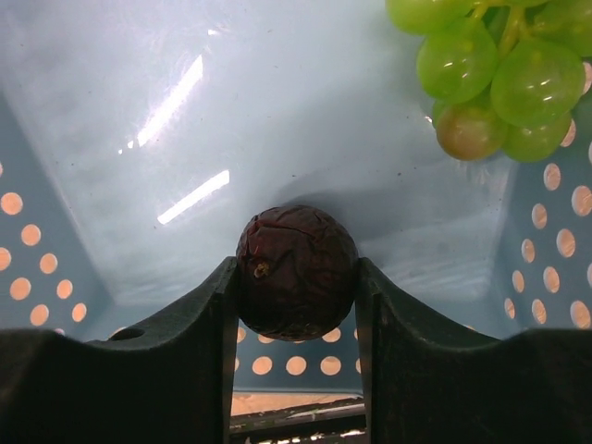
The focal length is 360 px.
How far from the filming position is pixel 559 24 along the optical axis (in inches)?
3.00

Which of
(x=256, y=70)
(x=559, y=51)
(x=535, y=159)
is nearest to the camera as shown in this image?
(x=559, y=51)

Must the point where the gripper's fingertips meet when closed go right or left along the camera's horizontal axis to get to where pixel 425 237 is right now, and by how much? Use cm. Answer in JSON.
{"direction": "right", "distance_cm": 5.4}

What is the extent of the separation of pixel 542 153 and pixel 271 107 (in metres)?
0.086

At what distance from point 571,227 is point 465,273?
0.061 metres

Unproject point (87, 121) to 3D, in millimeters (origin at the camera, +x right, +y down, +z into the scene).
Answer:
(-83, -41, 139)

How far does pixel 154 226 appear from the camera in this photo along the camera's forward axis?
164 mm

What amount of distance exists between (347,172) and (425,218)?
0.039 m

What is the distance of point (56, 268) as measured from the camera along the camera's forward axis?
157mm

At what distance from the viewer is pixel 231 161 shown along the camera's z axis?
14.4 cm

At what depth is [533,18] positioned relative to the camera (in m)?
0.079

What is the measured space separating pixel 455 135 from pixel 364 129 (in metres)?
0.042

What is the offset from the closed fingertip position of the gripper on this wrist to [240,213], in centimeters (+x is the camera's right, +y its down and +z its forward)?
(-2.6, -2.2, 0.7)

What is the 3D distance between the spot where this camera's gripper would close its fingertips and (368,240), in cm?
3.3

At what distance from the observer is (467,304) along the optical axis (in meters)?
0.170

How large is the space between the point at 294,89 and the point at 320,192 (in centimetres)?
4.2

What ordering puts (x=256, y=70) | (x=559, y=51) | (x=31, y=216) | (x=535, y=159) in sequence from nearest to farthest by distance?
(x=559, y=51) < (x=535, y=159) < (x=256, y=70) < (x=31, y=216)

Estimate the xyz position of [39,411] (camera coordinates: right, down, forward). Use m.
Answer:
(-0.026, 0.018, 0.036)

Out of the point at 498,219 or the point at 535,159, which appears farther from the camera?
the point at 498,219

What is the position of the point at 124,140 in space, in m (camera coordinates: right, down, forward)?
(-0.070, -0.034, 0.142)

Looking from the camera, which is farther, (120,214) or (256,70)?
(120,214)

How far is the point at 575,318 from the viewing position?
108 millimetres

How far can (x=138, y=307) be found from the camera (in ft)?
0.627

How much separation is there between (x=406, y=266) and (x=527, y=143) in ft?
0.265

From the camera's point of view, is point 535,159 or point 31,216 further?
point 31,216

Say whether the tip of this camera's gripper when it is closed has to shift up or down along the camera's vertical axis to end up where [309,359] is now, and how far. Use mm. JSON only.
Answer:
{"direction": "down", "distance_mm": 41}

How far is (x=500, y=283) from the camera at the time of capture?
15.5 centimetres
